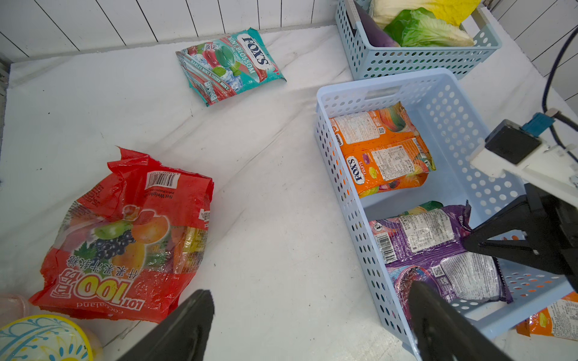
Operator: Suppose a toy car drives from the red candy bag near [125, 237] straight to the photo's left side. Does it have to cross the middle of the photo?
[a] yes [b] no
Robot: [b]
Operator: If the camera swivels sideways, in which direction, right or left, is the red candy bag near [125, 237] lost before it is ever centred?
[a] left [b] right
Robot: [b]
